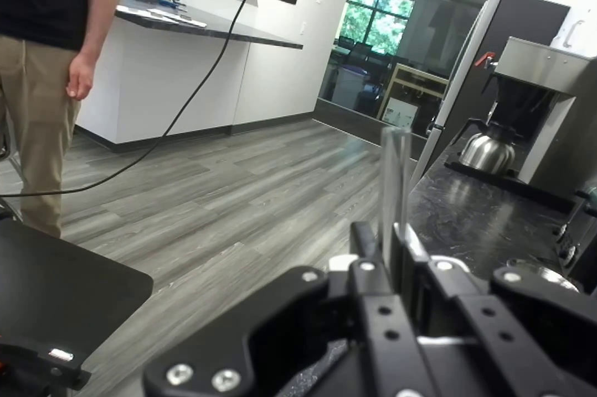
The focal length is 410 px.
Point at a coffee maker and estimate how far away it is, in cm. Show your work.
Pixel: (574, 98)
Edges: (538, 189), (579, 55)
Apparent span = √((579 − 538)² + (189 − 55)²) = 140 px
True span ≈ 39.2 cm
Distance = focal length × true span ÷ apparent span = 410 × 39.2 ÷ 140 = 114.8 cm
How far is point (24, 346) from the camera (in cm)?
33.1
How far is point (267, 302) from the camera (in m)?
0.11
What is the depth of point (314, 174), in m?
3.36
